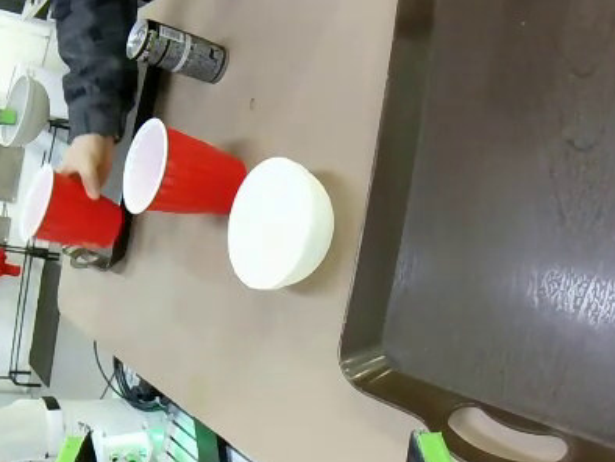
(1) Tell me the distance from the viewpoint to point 425,206. Tell me briefly.
Solution: 40.7 cm from the camera.
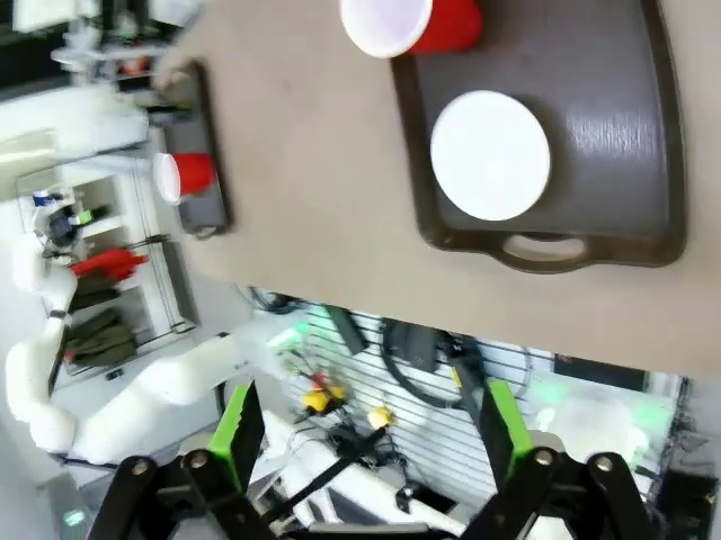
(2) Tell me the distance from the viewpoint to point 397,30. Tell me briefly.
Solution: 29.2 cm from the camera.
